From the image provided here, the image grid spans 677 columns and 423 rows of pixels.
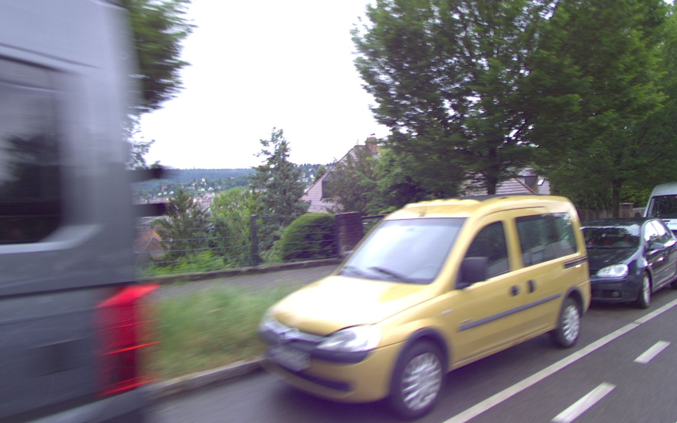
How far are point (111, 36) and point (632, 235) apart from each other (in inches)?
379

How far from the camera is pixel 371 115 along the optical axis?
8782 mm

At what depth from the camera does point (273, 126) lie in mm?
29870

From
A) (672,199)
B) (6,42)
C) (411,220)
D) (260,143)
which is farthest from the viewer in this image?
(260,143)

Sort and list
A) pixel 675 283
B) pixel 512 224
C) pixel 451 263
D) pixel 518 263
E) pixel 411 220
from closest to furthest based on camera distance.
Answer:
pixel 512 224 < pixel 411 220 < pixel 518 263 < pixel 451 263 < pixel 675 283

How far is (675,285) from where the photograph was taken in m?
8.94

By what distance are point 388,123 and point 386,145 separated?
59cm

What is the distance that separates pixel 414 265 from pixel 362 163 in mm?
17311

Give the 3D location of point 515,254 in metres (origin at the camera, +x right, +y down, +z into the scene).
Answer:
(2.17, 0.50, 5.38)

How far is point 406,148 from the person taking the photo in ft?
32.6

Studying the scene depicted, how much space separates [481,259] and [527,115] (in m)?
3.99

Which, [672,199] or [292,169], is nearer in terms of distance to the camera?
[672,199]

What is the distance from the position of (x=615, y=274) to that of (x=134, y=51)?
24.6ft

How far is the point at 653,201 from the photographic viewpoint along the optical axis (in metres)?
12.9

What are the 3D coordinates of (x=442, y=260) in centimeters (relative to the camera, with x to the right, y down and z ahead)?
(145, 65, 605)

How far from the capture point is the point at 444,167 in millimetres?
9223

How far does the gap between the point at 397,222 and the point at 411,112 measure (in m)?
3.73

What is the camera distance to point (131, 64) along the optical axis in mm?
1997

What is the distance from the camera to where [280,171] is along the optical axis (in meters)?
26.8

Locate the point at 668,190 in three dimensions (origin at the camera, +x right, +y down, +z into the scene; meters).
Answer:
(9.69, -0.60, 12.80)

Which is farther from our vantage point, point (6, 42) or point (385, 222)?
point (385, 222)

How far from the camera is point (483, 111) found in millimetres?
7714

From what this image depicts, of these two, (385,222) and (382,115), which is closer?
(385,222)
